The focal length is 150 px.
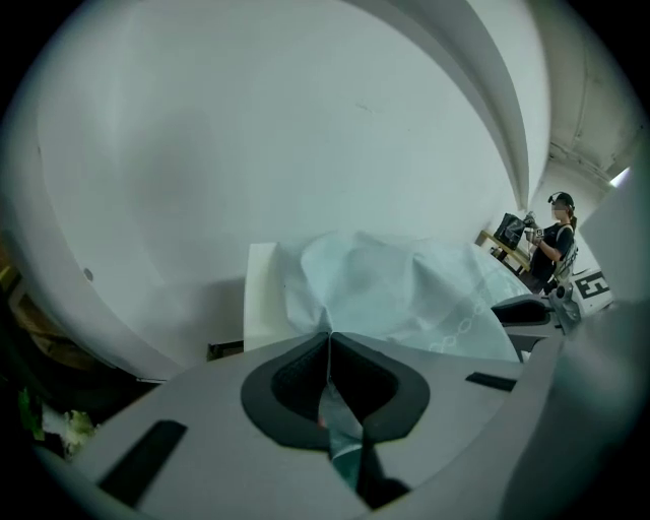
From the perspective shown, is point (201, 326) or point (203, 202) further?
point (201, 326)

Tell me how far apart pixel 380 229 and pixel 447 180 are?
1.341 feet

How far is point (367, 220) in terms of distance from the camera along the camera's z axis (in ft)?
1.672

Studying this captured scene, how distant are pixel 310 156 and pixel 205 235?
0.327m

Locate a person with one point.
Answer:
(555,238)

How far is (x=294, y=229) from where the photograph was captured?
0.430 metres

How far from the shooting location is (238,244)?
1.277 ft

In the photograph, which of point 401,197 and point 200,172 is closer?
point 200,172

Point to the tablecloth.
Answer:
(407,289)

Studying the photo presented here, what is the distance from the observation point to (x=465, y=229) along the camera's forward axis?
903mm

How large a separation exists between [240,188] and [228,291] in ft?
1.161

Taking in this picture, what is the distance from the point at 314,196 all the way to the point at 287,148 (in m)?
0.136

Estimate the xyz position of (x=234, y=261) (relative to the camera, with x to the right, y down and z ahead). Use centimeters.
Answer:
(-27.2, 0.8, 41.5)

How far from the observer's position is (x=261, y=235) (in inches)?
15.83

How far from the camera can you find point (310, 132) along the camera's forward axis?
0.286 metres

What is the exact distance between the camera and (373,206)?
0.482 metres

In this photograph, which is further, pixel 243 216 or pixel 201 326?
pixel 201 326

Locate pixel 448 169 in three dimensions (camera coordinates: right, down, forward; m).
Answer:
(0.521, -0.383, 0.493)

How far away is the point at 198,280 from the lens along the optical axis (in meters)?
0.400
